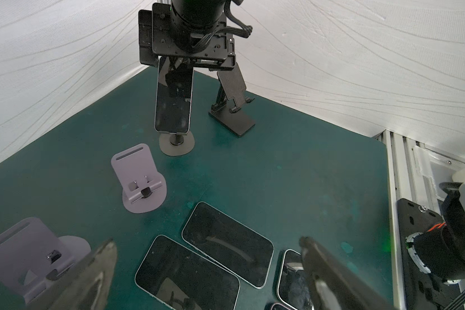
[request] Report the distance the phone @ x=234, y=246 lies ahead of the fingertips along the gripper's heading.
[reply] I'd say 6 inches.
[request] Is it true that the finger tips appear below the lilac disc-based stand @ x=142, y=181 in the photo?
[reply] Yes.
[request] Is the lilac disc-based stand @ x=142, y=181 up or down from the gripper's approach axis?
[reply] Move down.
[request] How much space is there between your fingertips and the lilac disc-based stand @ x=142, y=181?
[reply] 10 inches, roughly.
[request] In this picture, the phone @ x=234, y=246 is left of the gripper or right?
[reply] Right, as far as I can tell.
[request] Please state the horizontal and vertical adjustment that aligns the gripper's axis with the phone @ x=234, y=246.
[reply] Shift 2 inches to the right and 8 inches down.
